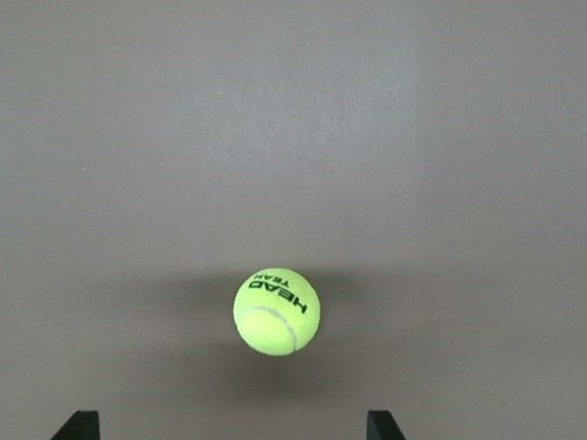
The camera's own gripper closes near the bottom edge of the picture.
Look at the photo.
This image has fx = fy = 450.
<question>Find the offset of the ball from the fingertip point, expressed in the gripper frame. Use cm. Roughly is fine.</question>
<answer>Right 2 centimeters, then up 0 centimeters, then forward 16 centimeters</answer>
